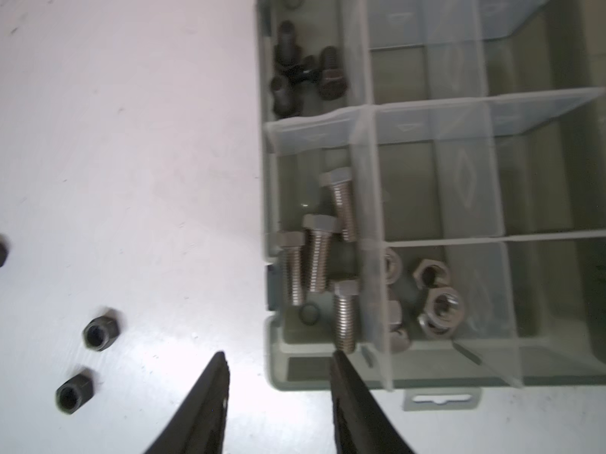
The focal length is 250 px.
If this photo were turned upside down, would the silver nut at (430, 275) show up to the right or left of the dark nut at (102, 330)?
Answer: Left.
If the arm carries something sideways from the black nut at (74, 393) to the silver nut at (430, 275), which direction does it move across the picture, right or left?
Answer: Right.
For the longest reach from an image edge to the dark nut at (102, 330), should the arm enter from the left or right edge?
Answer: Right.
Would turning the camera left swing it away from or toward the black nut at (74, 393)?
Answer: Toward.
After turning the picture upside down, would the silver nut at (430, 275) end up nearer the top edge than the black nut at (74, 393)?
Answer: No.
